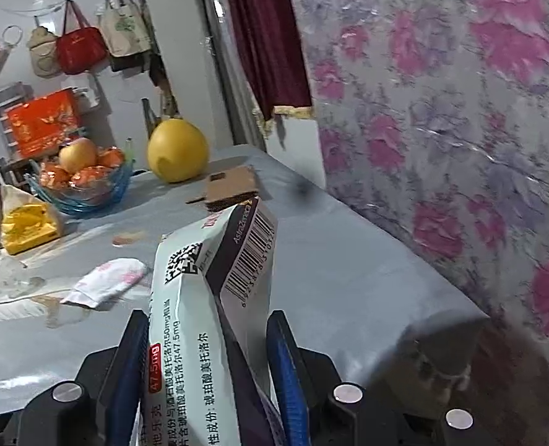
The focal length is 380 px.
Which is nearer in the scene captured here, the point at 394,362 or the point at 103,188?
the point at 394,362

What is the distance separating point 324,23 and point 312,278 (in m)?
0.54

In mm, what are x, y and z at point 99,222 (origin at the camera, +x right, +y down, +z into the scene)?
(-329, -1, 667)

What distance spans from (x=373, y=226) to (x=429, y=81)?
0.22 meters

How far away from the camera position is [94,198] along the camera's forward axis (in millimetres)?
697

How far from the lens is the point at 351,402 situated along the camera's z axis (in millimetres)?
77

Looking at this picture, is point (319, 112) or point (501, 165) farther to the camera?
point (319, 112)

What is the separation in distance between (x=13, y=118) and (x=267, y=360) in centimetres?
248.9

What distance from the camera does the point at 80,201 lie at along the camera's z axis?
0.69m

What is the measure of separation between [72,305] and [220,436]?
15.90 inches

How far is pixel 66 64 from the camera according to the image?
210.5cm

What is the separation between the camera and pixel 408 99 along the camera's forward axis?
1.731ft

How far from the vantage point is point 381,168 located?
26.66 inches

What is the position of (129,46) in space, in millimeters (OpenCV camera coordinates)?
(-926, -1190, 2204)

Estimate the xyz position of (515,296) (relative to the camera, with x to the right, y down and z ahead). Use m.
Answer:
(0.306, 0.089, 0.403)

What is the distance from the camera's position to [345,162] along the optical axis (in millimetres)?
810

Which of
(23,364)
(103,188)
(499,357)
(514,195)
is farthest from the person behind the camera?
(103,188)

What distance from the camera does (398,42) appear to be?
495mm

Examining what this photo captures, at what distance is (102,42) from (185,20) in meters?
0.59

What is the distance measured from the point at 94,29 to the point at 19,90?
675 mm

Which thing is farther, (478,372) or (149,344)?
(478,372)

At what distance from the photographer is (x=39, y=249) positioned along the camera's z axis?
1.976 ft

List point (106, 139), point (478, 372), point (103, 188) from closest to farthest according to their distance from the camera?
point (478, 372)
point (103, 188)
point (106, 139)
